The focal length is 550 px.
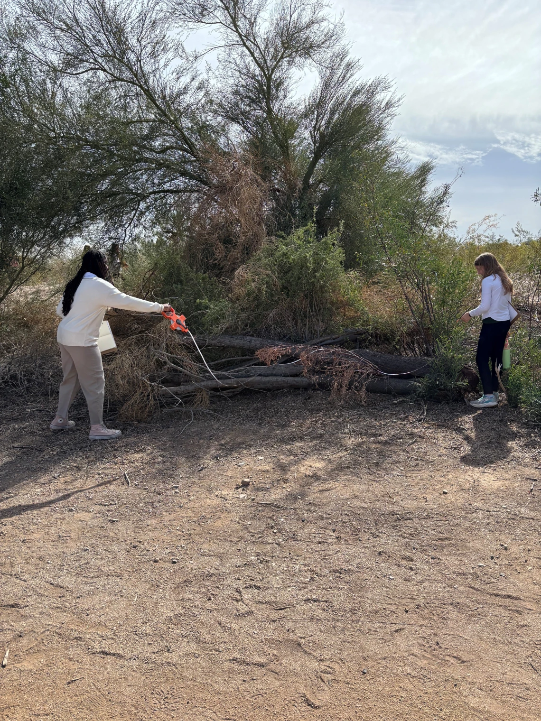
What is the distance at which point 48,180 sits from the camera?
25.1 ft

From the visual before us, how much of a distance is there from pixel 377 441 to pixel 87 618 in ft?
9.55

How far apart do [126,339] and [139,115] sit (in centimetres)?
397

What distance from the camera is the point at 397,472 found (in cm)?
429

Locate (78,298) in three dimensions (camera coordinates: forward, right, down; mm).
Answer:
(4949, -1739, -561)

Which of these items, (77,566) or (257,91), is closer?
(77,566)

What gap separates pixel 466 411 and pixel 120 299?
353cm

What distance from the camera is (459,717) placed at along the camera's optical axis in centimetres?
211

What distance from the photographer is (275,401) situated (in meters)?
6.00

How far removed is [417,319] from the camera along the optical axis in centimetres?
632

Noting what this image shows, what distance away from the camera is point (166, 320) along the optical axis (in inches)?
249

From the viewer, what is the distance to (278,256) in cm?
675

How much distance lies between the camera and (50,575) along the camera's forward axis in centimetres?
310

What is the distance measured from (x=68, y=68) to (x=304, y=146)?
3876 millimetres

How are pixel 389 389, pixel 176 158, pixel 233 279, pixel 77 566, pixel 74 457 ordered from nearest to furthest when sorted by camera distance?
pixel 77 566 < pixel 74 457 < pixel 389 389 < pixel 233 279 < pixel 176 158

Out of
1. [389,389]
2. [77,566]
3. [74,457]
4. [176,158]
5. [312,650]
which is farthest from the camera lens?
[176,158]

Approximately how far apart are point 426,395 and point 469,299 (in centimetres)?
172

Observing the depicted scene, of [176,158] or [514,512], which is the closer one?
[514,512]

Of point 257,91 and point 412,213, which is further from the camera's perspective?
point 257,91

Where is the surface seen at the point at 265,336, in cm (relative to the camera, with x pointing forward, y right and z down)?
(662, -5, -30)

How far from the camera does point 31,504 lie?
4.02 meters

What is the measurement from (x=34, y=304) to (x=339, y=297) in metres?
4.55

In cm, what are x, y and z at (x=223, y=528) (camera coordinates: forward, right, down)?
(354, -30, 109)
